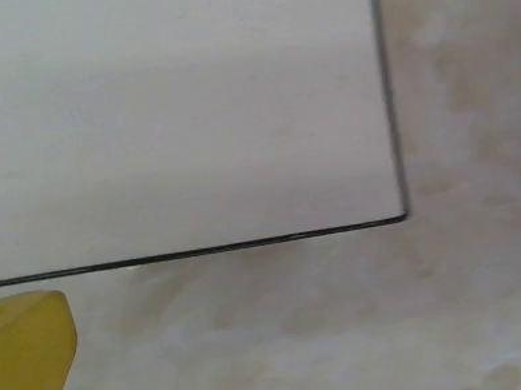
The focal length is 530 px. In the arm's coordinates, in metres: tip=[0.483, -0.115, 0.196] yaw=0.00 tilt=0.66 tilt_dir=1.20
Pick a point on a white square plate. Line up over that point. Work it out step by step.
White square plate: pixel (152, 46)
Where the gripper would land: (239, 250)
Gap right in the picture ≈ -0.046 m
Gap up in the picture ≈ 0.101 m
Picture right, in the arm's axes = (cos(yaw), sin(yaw)) = (cos(0.00), sin(0.00)) = (1.000, 0.000)
Picture up, in the arm's axes = (-sin(yaw), cos(yaw)) = (0.000, 1.000)
Move = gap right × picture right + gap up × picture up = -0.046 × (1.000, 0.000) + 0.101 × (0.000, 1.000) = (-0.046, 0.101) m
Target = tip + move = (0.483, -0.115) + (-0.046, 0.101) = (0.437, -0.014) m
Distance to move = √((-0.046)² + 0.101²) = 0.111 m
Lined up already (within 0.02 m)? 0.111 ≥ 0.02, so no
